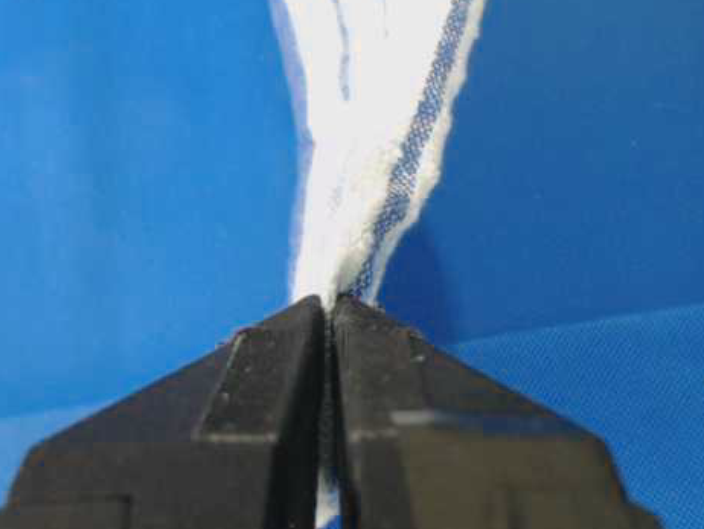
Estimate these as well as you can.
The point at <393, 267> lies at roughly 0.310 m from the camera.
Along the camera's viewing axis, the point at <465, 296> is 0.301 m out.
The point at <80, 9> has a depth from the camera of 0.388 m.
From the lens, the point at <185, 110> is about 0.355 m away.
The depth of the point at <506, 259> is 0.304 m.
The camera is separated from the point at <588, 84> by 0.325 m.
